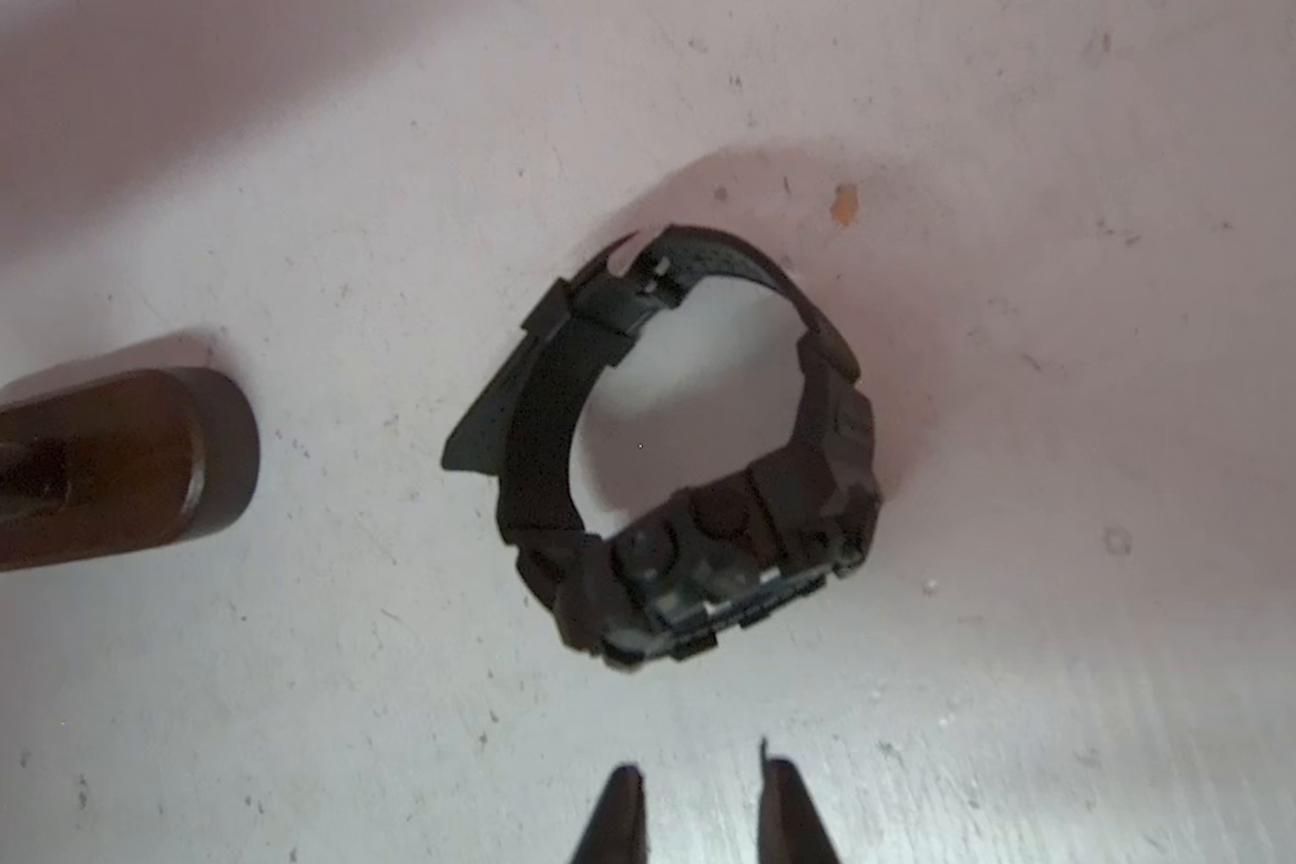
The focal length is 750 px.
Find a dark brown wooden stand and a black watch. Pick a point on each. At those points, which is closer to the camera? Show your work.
Dark brown wooden stand: at (112, 465), depth ≈ 20.8 cm
Black watch: at (747, 538), depth ≈ 11.6 cm
Comparison: 11.6 < 20.8
Closer to the camera: black watch
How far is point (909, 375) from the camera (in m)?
0.148
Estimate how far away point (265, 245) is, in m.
0.209
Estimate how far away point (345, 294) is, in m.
0.199
